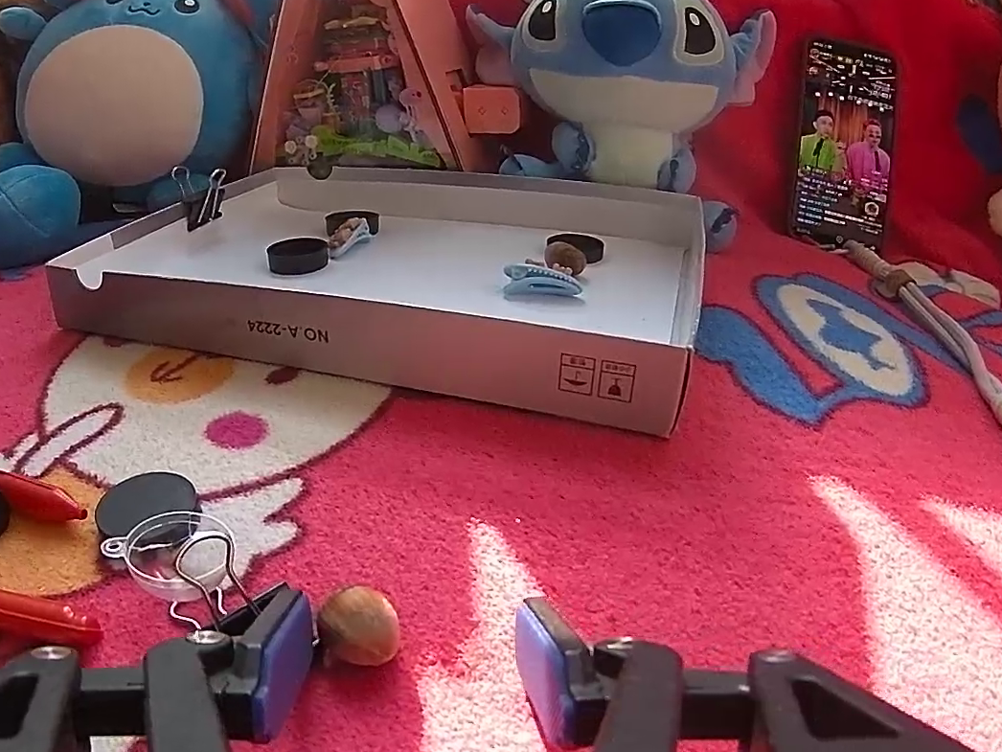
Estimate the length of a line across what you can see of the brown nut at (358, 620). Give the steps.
True span ≈ 2.0 cm
Opposite edges: (358, 585), (358, 666)
Apparent span = 666 - 585 = 81 px
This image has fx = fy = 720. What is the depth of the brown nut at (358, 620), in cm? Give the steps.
Distance from the camera = focal length * true span / apparent span = 720 * 2.0 / 81 = 17.8 cm
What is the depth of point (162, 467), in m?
0.235
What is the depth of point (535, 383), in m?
0.248
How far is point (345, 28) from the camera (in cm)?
44.4
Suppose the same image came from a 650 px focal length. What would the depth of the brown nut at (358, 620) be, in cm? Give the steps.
Distance from the camera = focal length * true span / apparent span = 650 * 2.0 / 81 = 16.0 cm
